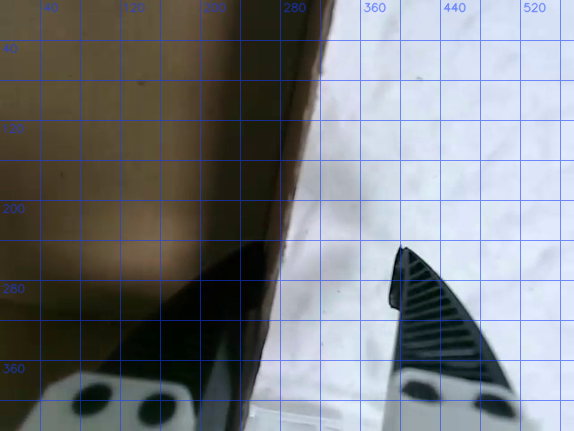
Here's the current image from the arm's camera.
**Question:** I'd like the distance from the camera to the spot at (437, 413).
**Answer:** 72 mm

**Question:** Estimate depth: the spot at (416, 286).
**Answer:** 109 mm

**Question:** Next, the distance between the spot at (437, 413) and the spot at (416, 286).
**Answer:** 41 mm

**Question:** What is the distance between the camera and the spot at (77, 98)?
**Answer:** 126 mm

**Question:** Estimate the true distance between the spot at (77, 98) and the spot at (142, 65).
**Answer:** 23 mm

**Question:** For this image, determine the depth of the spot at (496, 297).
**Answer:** 141 mm

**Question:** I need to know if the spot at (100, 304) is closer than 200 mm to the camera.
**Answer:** yes

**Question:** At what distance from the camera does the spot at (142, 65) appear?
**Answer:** 122 mm

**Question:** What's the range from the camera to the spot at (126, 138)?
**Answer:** 129 mm

